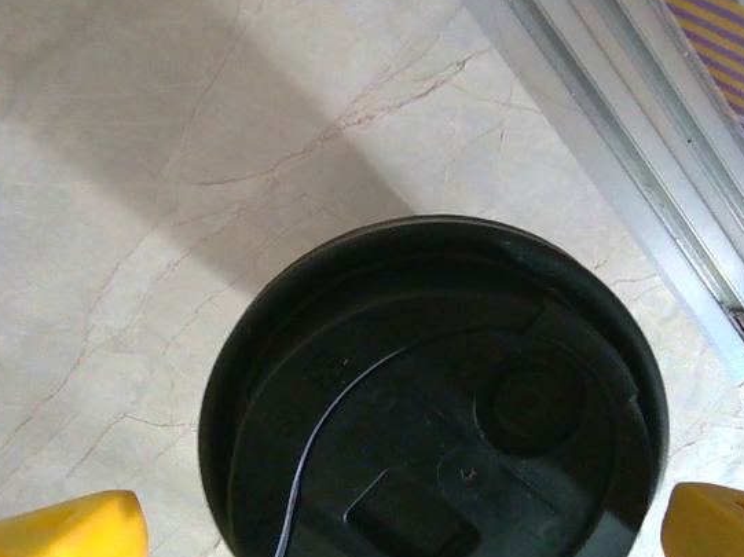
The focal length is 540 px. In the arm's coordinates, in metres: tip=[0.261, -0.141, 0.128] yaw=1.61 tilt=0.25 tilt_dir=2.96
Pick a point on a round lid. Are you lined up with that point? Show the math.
Round lid: pixel (433, 436)
Spot straight below the gripper: (402, 517)
Gap right in the image: about 0.006 m
Gap up in the image: about 0.016 m
Image right, in the arm's axes = (cos(yaw), sin(yaw)) = (cos(1.61), sin(1.61)) = (-0.039, 0.999)
Image up, in the arm's axes = (-sin(yaw), cos(yaw)) = (-0.999, -0.039)
Move = gap right * image right + gap up * image up = 0.006 * (-0.039, 0.999) + 0.016 * (-0.999, -0.039) = (-0.016, 0.005) m
New position = tip + move = (0.261, -0.141) + (-0.016, 0.005) = (0.245, -0.136) m
Length of the move = sqrt((-0.016)^2 + 0.005^2) = 0.017 m
Lined up (within 0.02 m)? 0.017 < 0.02, so yes
